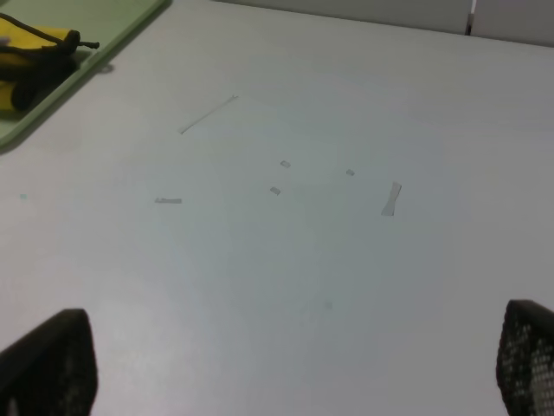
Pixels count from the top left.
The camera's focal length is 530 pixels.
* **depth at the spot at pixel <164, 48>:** 69.1 cm
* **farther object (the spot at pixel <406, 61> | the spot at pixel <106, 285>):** The spot at pixel <406, 61>
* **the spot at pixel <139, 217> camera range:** 49.8 cm
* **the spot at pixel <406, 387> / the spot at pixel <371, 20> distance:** 48.9 cm
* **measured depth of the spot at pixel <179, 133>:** 57.5 cm
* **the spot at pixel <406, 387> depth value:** 36.0 cm
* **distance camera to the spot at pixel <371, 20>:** 68.5 cm
